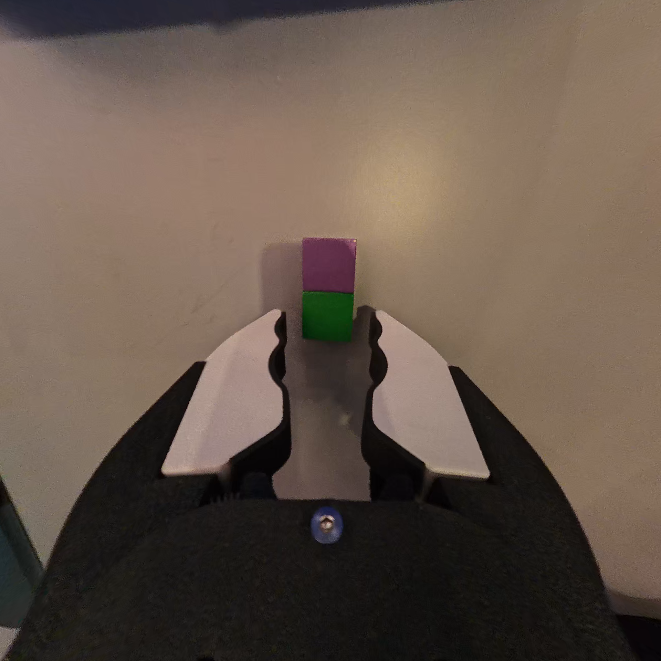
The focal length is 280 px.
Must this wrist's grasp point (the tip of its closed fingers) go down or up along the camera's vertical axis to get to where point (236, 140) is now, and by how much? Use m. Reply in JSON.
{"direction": "up", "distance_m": 0.086}

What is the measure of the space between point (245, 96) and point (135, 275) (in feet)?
0.370

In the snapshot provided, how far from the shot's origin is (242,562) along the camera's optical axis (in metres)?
0.045

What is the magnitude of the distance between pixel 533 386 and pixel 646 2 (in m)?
0.174

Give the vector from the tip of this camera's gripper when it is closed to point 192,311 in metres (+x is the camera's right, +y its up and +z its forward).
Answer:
(-0.082, 0.004, 0.023)

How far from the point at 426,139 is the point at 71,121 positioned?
0.176 m

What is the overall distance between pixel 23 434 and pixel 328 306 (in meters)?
0.257

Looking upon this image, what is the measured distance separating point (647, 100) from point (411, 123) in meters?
0.100

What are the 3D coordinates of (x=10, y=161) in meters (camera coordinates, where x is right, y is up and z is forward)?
(-0.170, 0.090, 0.147)

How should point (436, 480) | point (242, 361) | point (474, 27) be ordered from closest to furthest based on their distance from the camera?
1. point (436, 480)
2. point (242, 361)
3. point (474, 27)

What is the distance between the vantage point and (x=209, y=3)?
0.396ft

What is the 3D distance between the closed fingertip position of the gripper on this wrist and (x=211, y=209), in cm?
8.5

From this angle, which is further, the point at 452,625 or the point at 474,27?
the point at 474,27

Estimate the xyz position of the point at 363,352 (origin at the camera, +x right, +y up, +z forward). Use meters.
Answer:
(0.020, -0.013, 0.168)

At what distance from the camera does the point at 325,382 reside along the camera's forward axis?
0.176 m

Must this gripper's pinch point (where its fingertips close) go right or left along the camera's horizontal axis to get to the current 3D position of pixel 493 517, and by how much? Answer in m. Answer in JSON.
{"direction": "right", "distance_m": 0.033}

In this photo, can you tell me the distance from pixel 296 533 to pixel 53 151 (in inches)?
8.34

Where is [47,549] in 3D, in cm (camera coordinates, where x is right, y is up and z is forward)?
(-25.4, -19.6, 24.9)

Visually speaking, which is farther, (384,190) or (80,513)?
(384,190)

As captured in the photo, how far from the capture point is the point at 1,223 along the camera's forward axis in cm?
15.8

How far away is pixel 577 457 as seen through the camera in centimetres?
17.9

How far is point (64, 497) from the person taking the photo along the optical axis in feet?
0.742

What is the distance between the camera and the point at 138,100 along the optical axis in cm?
13.4

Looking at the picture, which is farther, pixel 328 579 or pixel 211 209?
pixel 211 209

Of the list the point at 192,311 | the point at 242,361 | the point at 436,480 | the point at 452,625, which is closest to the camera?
the point at 452,625

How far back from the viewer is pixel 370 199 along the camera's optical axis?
141 mm

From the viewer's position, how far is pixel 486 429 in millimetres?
72
